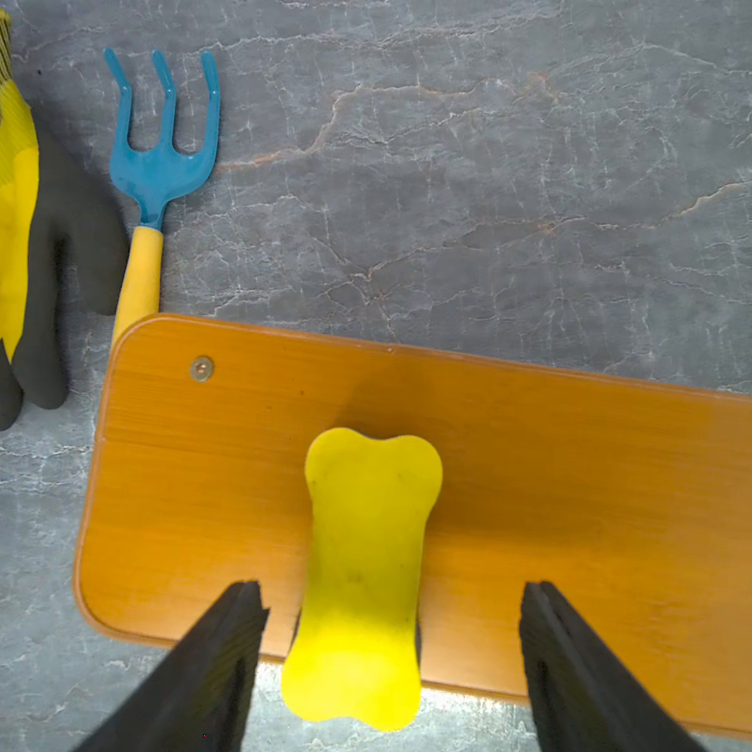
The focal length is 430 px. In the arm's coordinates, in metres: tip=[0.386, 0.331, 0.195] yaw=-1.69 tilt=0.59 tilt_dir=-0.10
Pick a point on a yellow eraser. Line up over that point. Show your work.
Yellow eraser: pixel (352, 675)
Spot straight below the gripper: (390, 579)
Offset right in the picture: about -0.010 m
Offset up in the picture: about -0.023 m
Picture right, in the arm's axes = (cos(yaw), sin(yaw)) = (cos(-1.69), sin(-1.69)) = (-0.119, -0.993)
Picture up, in the arm's axes = (-sin(yaw), cos(yaw)) = (0.993, -0.119)
Move = offset right * picture right + offset up * picture up = -0.010 * (-0.119, -0.993) + (-0.023) * (0.993, -0.119) = (-0.022, 0.013) m
Goal = tip + move = (0.386, 0.331) + (-0.022, 0.013) = (0.364, 0.344) m
Distance to move = sqrt((-0.022)^2 + 0.013^2) = 0.026 m
Lined up to begin with (within 0.02 m)? 0.026 >= 0.02, so no
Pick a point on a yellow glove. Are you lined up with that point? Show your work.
Yellow glove: pixel (23, 202)
Spot straight below the gripper: (390, 579)
Offset right in the picture: about -0.230 m
Offset up in the picture: about 0.163 m
Picture right, in the arm's axes = (cos(yaw), sin(yaw)) = (cos(-1.69), sin(-1.69)) = (-0.119, -0.993)
Picture up, in the arm's axes = (-sin(yaw), cos(yaw)) = (0.993, -0.119)
Move = offset right * picture right + offset up * picture up = -0.230 * (-0.119, -0.993) + 0.163 * (0.993, -0.119) = (0.189, 0.209) m
Goal = tip + move = (0.386, 0.331) + (0.189, 0.209) = (0.575, 0.540) m
Distance to move = sqrt(0.189^2 + 0.209^2) = 0.282 m
Lined up (within 0.02 m)? 0.282 >= 0.02, so no
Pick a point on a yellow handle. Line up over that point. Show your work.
Yellow handle: pixel (140, 284)
Spot straight below the gripper: (390, 579)
Offset right in the picture: about -0.162 m
Offset up in the picture: about 0.120 m
Picture right, in the arm's axes = (cos(yaw), sin(yaw)) = (cos(-1.69), sin(-1.69)) = (-0.119, -0.993)
Picture up, in the arm's axes = (-sin(yaw), cos(yaw)) = (0.993, -0.119)
Move = offset right * picture right + offset up * picture up = -0.162 * (-0.119, -0.993) + 0.120 * (0.993, -0.119) = (0.138, 0.147) m
Goal = tip + move = (0.386, 0.331) + (0.138, 0.147) = (0.524, 0.478) m
Distance to move = sqrt(0.138^2 + 0.147^2) = 0.202 m
Lined up to begin with (within 0.02 m)? 0.202 >= 0.02, so no
